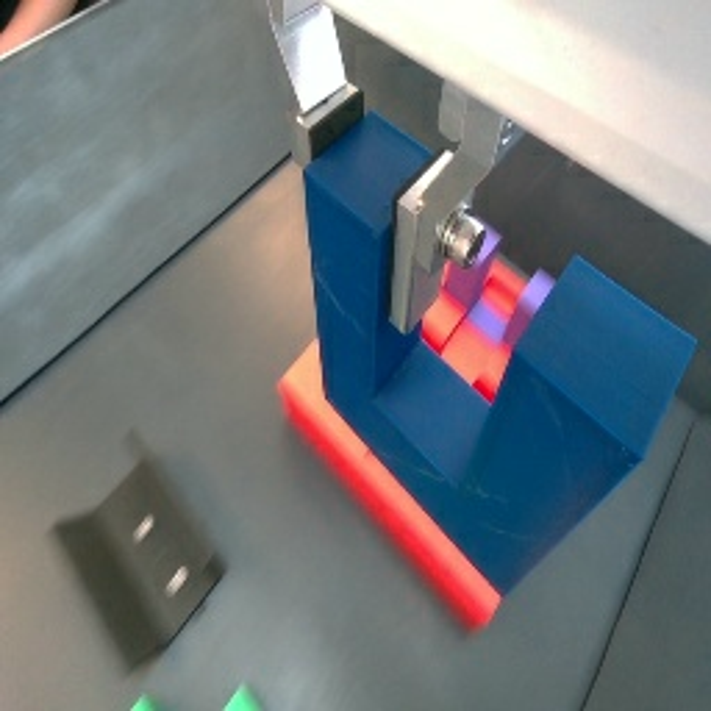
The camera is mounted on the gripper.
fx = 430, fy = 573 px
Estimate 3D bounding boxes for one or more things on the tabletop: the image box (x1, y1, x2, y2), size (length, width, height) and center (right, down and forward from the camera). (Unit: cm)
black metal bracket: [56, 458, 222, 667]; [11.8, 8.4, 4.7]; [-18.4, 12.3, 36.5] cm

